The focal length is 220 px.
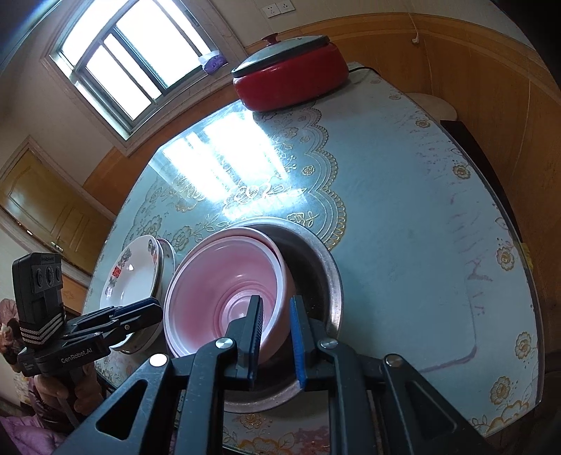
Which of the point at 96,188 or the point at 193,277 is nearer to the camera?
the point at 193,277

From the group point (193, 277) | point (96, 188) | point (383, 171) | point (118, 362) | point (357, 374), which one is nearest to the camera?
point (357, 374)

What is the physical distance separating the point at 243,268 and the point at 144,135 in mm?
1849

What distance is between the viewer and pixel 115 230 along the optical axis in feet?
1.978

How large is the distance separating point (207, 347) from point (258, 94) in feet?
1.820

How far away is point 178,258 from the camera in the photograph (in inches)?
13.15

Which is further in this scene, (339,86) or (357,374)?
(339,86)

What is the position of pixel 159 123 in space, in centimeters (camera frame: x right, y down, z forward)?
(-90.7, -94.7, 131.2)

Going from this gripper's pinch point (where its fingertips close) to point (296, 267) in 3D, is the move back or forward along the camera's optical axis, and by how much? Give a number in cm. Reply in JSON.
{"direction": "forward", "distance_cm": 4.5}

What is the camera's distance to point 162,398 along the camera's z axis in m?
0.052

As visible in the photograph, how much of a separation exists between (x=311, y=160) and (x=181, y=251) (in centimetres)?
25.9

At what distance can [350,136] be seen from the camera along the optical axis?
306 millimetres

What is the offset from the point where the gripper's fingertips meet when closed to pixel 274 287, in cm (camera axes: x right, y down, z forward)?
(-0.3, 0.0, 5.5)

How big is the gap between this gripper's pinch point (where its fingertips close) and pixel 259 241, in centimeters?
5.6

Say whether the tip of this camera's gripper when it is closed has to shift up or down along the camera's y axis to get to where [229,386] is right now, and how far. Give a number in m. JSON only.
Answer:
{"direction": "down", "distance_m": 0.018}

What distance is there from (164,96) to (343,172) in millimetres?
1692

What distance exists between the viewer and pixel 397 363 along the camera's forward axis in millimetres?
65

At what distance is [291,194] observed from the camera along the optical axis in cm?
29.3

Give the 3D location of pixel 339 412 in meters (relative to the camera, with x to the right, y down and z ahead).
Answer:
(0.019, 0.051, 0.049)

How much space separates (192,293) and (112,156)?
2.209m

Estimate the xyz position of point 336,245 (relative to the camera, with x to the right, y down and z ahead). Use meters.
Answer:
(0.064, 0.000, 0.223)

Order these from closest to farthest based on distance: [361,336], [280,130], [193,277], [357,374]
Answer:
[357,374], [361,336], [193,277], [280,130]

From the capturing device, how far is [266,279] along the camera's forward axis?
192mm

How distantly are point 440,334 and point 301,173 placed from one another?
272 millimetres

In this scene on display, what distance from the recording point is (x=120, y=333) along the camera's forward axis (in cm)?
14.2

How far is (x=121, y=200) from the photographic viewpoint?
2.042m
